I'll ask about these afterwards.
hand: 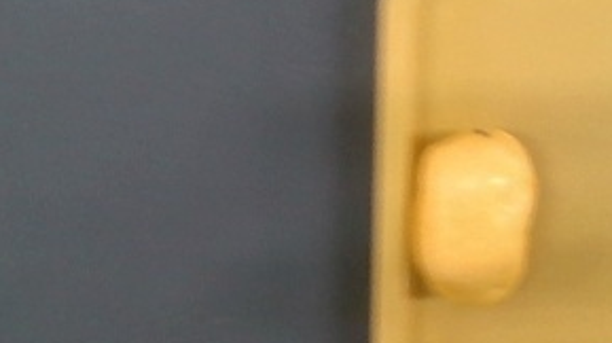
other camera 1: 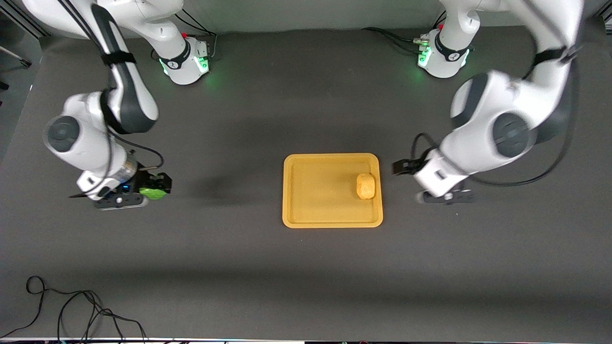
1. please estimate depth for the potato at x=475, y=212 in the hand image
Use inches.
~15.4 inches
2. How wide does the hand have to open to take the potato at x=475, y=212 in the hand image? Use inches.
~2.3 inches
